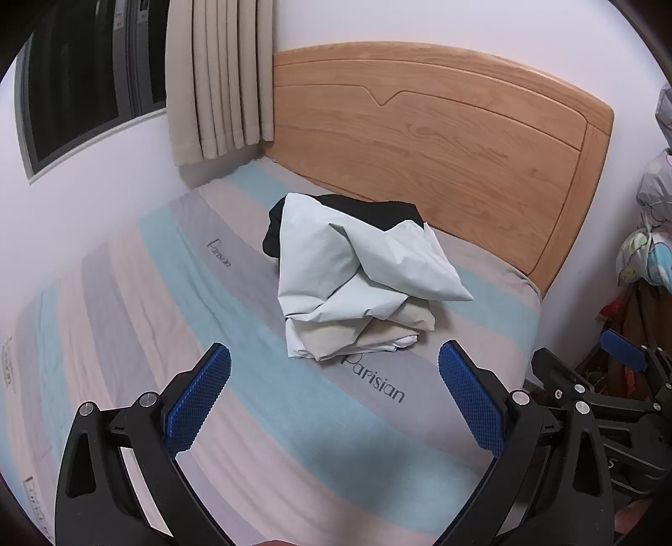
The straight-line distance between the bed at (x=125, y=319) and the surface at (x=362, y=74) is 97 cm.
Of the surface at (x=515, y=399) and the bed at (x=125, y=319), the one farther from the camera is the bed at (x=125, y=319).
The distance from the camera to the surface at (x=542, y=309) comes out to 66 cm.
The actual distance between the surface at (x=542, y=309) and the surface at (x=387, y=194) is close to 66 cm.
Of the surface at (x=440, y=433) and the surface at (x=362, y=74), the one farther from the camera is the surface at (x=362, y=74).
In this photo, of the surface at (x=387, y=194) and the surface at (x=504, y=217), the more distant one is the surface at (x=387, y=194).
